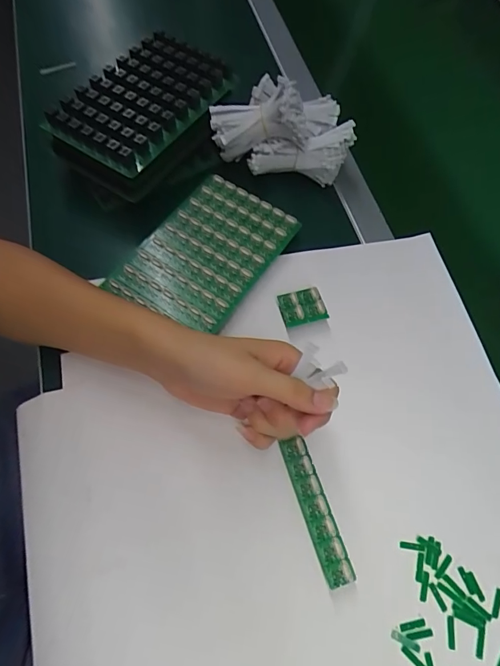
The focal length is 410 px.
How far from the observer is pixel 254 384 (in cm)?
27.8

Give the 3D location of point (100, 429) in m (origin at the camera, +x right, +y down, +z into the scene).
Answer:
(-0.135, 0.087, 0.370)

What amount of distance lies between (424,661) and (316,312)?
0.285 meters

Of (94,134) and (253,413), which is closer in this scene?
(253,413)

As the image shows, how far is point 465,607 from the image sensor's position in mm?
315

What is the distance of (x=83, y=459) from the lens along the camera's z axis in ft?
1.192

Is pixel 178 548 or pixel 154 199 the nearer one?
pixel 178 548

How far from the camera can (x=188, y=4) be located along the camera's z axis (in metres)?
0.857

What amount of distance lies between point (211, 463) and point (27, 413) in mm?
173

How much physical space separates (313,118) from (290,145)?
5.7cm

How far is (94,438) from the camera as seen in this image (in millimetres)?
368

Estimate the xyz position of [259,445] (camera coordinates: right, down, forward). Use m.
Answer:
(0.007, 0.088, 0.320)

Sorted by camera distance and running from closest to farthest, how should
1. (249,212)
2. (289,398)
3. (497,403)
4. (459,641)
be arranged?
1. (289,398)
2. (459,641)
3. (497,403)
4. (249,212)

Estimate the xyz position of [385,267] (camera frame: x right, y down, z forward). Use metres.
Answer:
(0.143, -0.070, 0.433)

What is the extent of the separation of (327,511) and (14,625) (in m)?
0.365

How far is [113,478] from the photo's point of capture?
0.362m

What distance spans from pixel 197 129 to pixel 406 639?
0.498 meters

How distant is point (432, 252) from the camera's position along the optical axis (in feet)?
1.411

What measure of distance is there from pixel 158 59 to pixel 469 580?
579 mm

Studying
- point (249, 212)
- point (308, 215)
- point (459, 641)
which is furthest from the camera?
point (308, 215)

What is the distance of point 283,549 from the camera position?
332mm

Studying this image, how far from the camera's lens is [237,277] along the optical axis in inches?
16.14

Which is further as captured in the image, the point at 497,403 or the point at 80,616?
the point at 497,403
